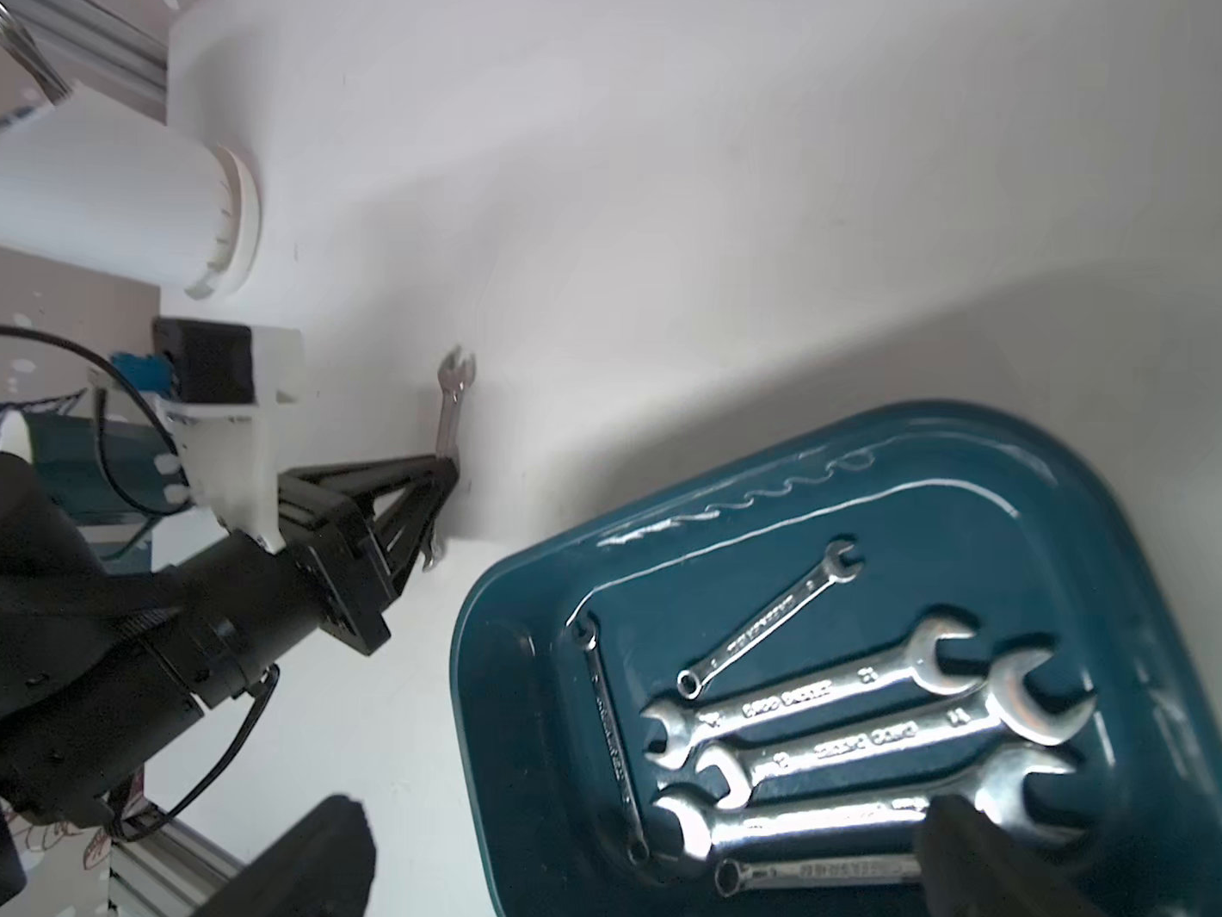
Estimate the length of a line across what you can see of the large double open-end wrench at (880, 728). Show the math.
True size ~ 13.3 cm
Opposite edges: (695, 765), (1032, 698)
Size in the image = sqrt((1032 - 695)**2 + (765 - 698)**2) = 344 px
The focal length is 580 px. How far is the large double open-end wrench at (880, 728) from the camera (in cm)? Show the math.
Depth = focal length * true size / size in the image = 580 * 13.3 / 344 = 22.4 cm
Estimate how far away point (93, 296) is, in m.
0.55
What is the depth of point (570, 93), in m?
0.31
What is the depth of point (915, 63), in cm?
22.5
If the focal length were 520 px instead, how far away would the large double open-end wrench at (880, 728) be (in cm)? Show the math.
Depth = focal length * true size / size in the image = 520 * 13.3 / 344 = 20.1 cm
